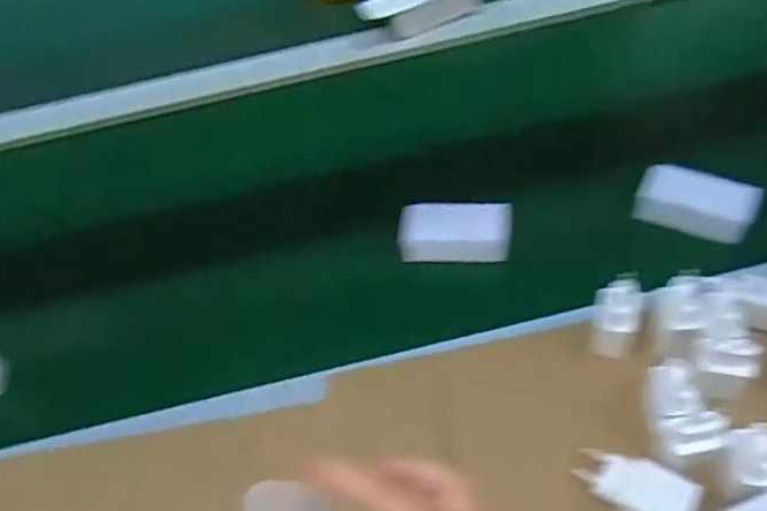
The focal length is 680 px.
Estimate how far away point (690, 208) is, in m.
0.604
